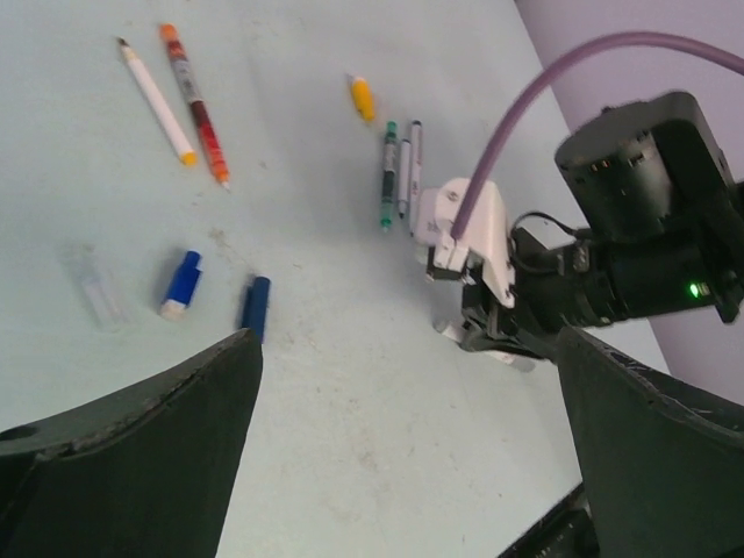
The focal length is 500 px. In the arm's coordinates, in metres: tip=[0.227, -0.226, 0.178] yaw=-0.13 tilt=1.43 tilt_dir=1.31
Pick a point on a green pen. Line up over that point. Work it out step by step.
Green pen: pixel (391, 124)
Spot straight below the gripper: (197, 432)
Offset right in the picture ≈ 0.115 m
Offset up in the picture ≈ 0.290 m
Picture right, in the arm's axes = (cos(yaw), sin(yaw)) = (cos(-0.13), sin(-0.13)) = (0.992, -0.130)
Picture up, in the arm's axes = (-sin(yaw), cos(yaw)) = (0.130, 0.992)
Move = offset right * picture right + offset up * picture up = 0.115 * (0.992, -0.130) + 0.290 * (0.130, 0.992) = (0.152, 0.273) m
Target = tip + move = (0.227, -0.226) + (0.152, 0.273) = (0.379, 0.047) m
Length of the move = sqrt(0.152^2 + 0.273^2) = 0.312 m
Lined up before the move (within 0.02 m)? 0.312 >= 0.02, so no
